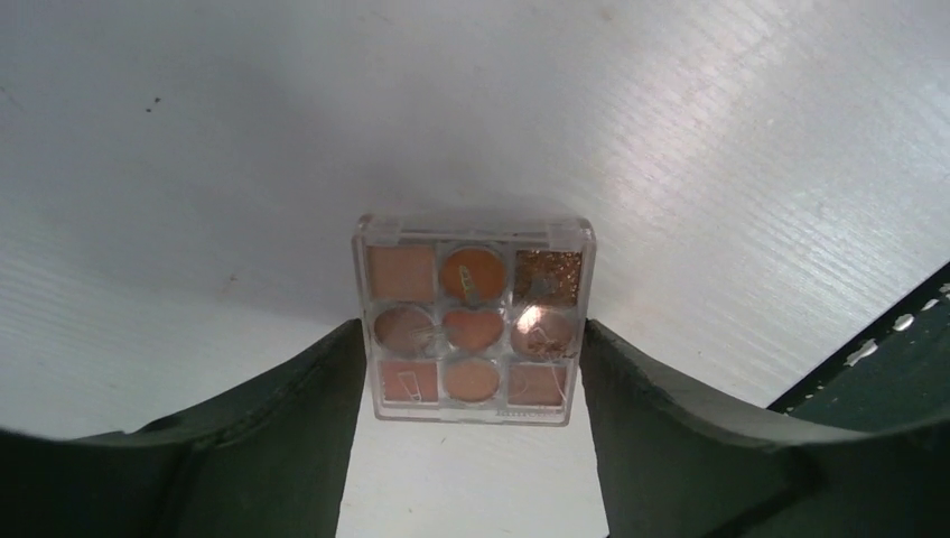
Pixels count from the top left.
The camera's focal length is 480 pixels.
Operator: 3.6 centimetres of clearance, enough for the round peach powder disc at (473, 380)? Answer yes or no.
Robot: yes
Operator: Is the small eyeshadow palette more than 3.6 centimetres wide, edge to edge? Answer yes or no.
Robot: yes
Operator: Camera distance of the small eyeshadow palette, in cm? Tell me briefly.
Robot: Around 13.4 centimetres.
